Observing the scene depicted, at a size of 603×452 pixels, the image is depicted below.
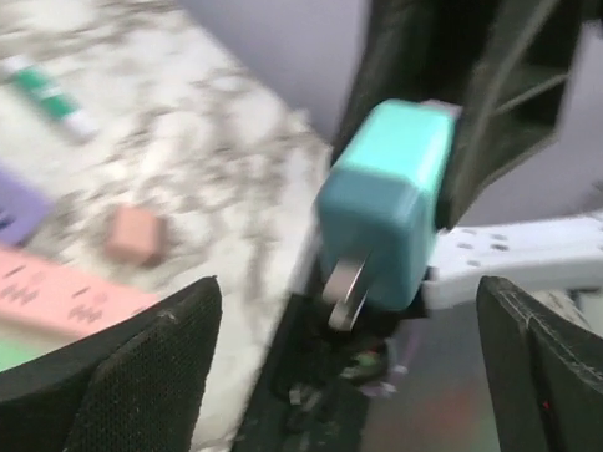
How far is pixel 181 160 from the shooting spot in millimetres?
550

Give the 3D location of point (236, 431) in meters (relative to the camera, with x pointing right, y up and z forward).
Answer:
(-0.051, -0.167, 0.450)

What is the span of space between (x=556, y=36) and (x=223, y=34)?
0.601 metres

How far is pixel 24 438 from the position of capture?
0.069 meters

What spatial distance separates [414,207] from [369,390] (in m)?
0.465

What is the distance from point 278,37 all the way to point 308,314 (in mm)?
363

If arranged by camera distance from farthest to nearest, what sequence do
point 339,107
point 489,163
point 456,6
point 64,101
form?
1. point 339,107
2. point 64,101
3. point 456,6
4. point 489,163

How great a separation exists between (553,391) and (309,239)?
53.2cm

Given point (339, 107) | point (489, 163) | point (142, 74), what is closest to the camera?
point (489, 163)

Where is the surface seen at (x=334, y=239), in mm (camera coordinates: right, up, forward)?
(9, -3, 139)

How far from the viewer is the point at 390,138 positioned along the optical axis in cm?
14.4

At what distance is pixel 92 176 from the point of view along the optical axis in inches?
18.85

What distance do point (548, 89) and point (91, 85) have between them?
1.473 ft

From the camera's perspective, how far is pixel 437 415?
608 millimetres

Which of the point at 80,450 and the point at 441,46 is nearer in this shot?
the point at 80,450

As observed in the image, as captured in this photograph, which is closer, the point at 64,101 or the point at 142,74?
the point at 64,101

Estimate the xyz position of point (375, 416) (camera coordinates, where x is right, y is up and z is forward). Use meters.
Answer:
(0.077, -0.195, 0.548)

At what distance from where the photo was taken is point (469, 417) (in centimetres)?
64.2

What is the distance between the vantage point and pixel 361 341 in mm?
564

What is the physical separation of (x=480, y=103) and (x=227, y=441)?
37.4 centimetres

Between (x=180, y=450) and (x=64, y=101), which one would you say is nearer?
(x=180, y=450)

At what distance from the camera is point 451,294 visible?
44.9 cm

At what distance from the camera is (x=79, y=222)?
452mm
